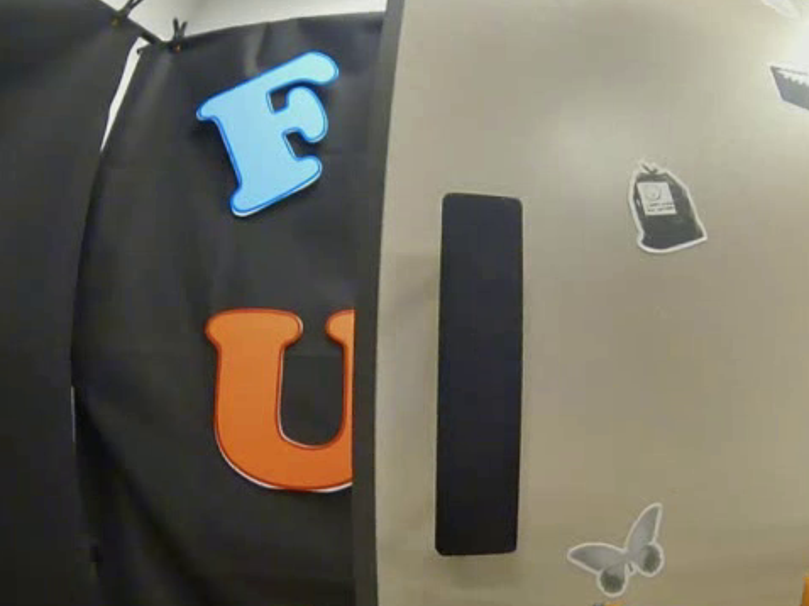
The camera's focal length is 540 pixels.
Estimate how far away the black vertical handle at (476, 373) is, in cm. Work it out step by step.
Real size ≈ 4.0 cm
Opposite edges: (439, 373), (522, 375)
Apparent size = √((522 − 439)² + (375 − 373)²) = 83 px
Depth = focal length × real size / apparent size = 540 × 4.0 / 83 = 26.0 cm
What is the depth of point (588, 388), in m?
0.26
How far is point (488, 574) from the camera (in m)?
0.26
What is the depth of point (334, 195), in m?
0.77
